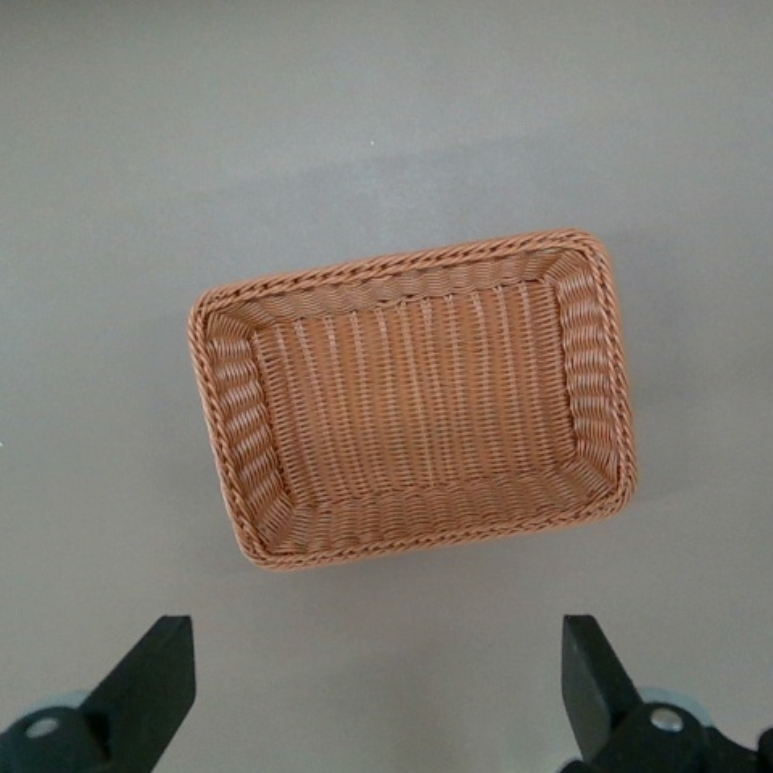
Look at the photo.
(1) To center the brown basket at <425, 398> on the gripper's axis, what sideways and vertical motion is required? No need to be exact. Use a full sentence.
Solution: In the wrist camera view, aligning the jaws with the brown basket at <425, 398> takes a move of 2 centimeters right and 2 centimeters up.
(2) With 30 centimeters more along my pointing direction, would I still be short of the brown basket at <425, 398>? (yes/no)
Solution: yes
